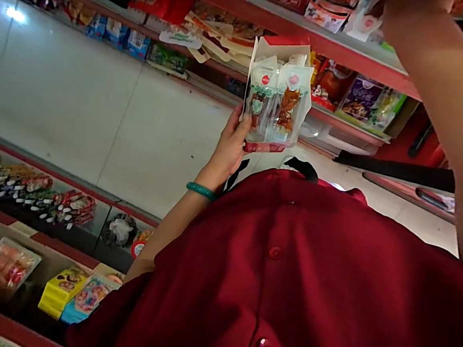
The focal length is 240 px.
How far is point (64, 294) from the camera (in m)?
0.79
